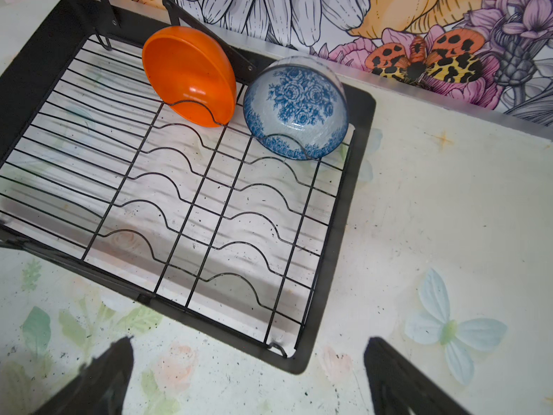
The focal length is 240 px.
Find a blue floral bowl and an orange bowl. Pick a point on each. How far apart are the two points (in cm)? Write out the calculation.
Blue floral bowl: at (295, 108), depth ≈ 30.1 cm
Orange bowl: at (189, 76), depth ≈ 29.0 cm
Difference across the image ≈ 13.7 cm
Depth difference = 30.1 − 29.0 = 1.1 cm
Total distance = √(difference across the image² + depth difference²) = √(13.7² + 1.1²) = 13.7 cm
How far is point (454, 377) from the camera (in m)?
0.262
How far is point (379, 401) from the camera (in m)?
0.088
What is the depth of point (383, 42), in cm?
34.1
